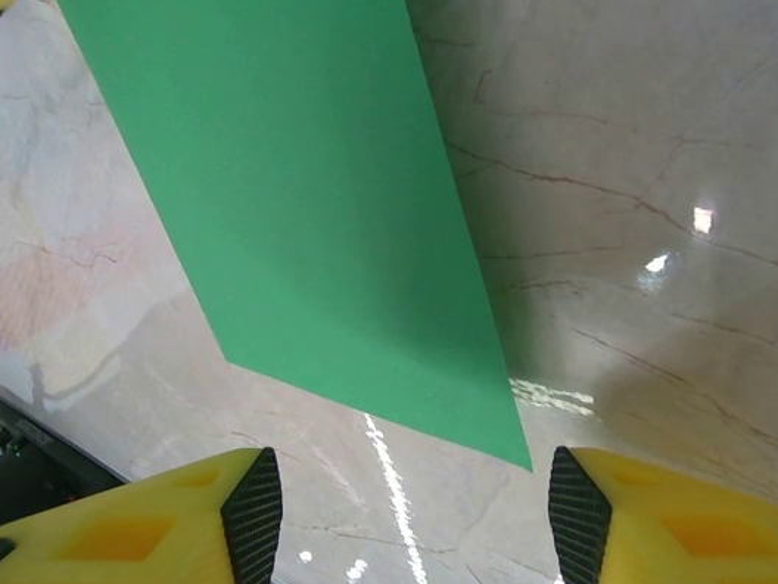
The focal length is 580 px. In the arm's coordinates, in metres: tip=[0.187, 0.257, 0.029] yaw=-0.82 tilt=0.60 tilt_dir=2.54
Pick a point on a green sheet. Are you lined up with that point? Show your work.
Green sheet: pixel (243, 34)
Where the gripper would land, going straight down: (480, 391)
Gap right in the image ≈ -0.047 m
Gap up in the image ≈ 0.059 m
Image right, in the arm's axes = (cos(yaw), sin(yaw)) = (cos(-0.82), sin(-0.82)) = (0.682, -0.731)
Image up, in the arm's axes = (-sin(yaw), cos(yaw)) = (0.731, 0.682)
Move = gap right × image right + gap up × image up = -0.047 × (0.682, -0.731) + 0.059 × (0.731, 0.682) = (0.011, 0.075) m
New position = tip + move = (0.187, 0.257) + (0.011, 0.075) = (0.198, 0.332) m
Length of the move = √(0.011² + 0.075²) = 0.076 m
Lined up (within 0.02 m)? 0.076 ≥ 0.02, so no
